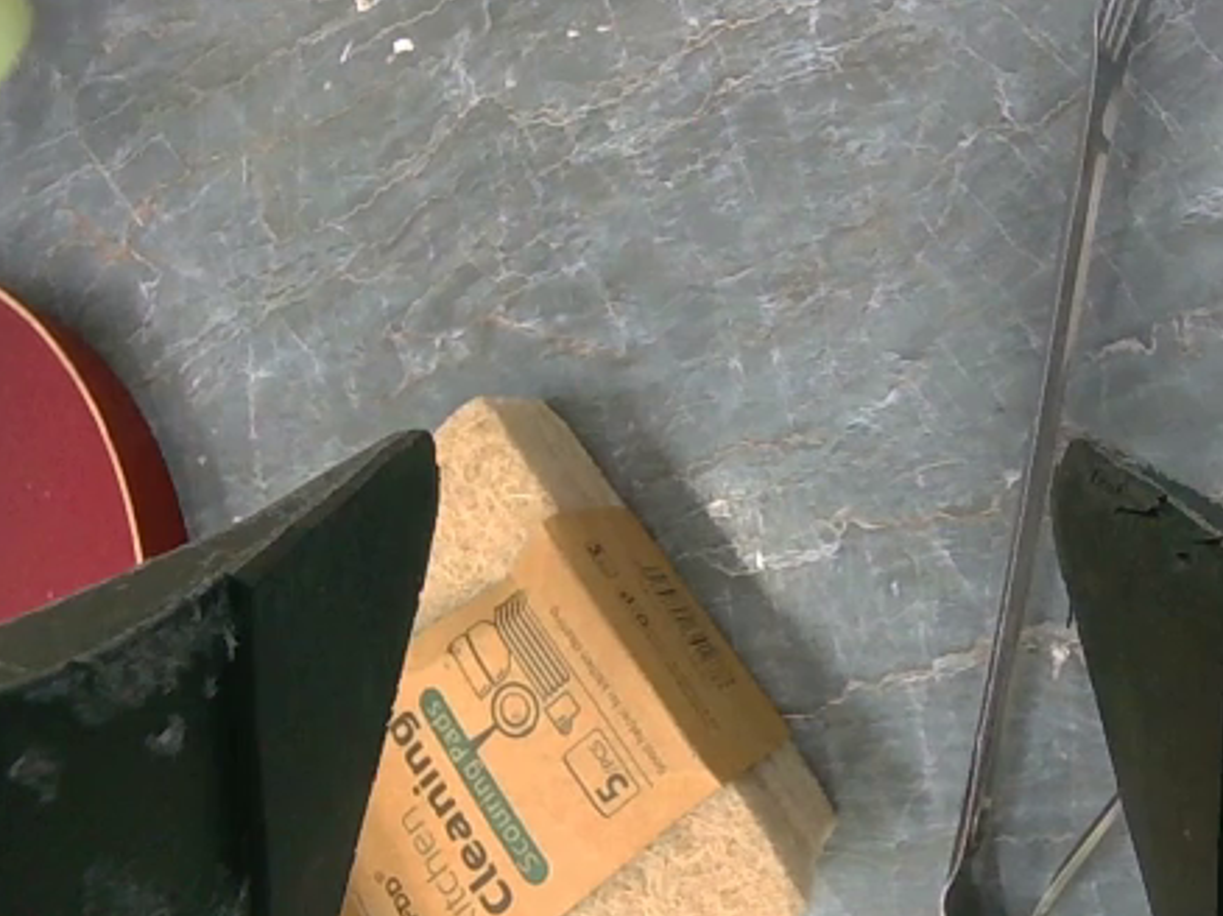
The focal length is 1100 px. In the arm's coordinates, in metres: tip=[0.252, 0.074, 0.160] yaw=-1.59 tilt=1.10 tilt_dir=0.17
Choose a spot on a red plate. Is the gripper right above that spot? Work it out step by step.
Red plate: at (18, 478)
Going straight down, the gripper lands at: (939, 490)
Offset right in the image ≈ -0.334 m
Offset up in the image ≈ 0.011 m
Image right, in the arm's axes = (cos(yaw), sin(yaw)) = (cos(-1.59), sin(-1.59)) = (-0.019, -1.000)
Image up, in the arm's axes = (-sin(yaw), cos(yaw)) = (1.000, -0.019)
Move = offset right * image right + offset up * image up = -0.334 * (-0.019, -1.000) + 0.011 * (1.000, -0.019) = (0.017, 0.334) m
New position = tip + move = (0.252, 0.074) + (0.017, 0.334) = (0.269, 0.408) m
Distance to move = sqrt(0.017^2 + 0.334^2) = 0.334 m
Lined up (within 0.02 m)? 0.334 >= 0.02, so no
